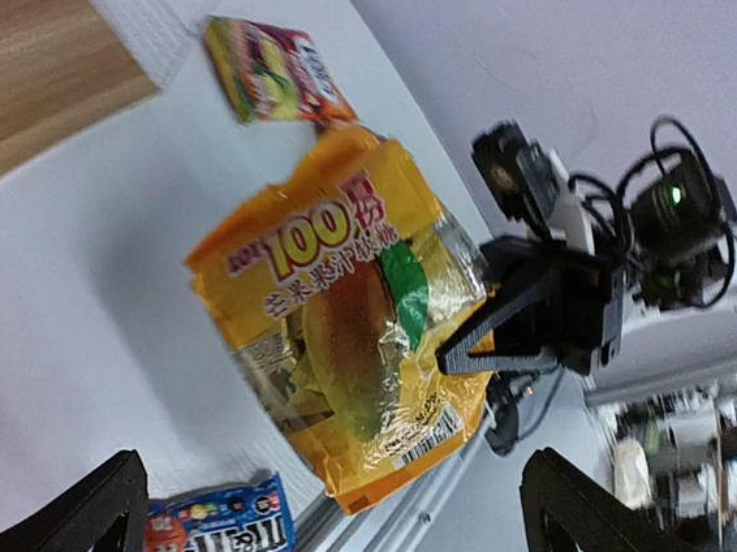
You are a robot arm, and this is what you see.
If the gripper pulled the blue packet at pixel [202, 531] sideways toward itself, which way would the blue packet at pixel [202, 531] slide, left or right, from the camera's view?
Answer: Right
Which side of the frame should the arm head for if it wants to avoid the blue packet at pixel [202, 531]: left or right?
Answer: Right
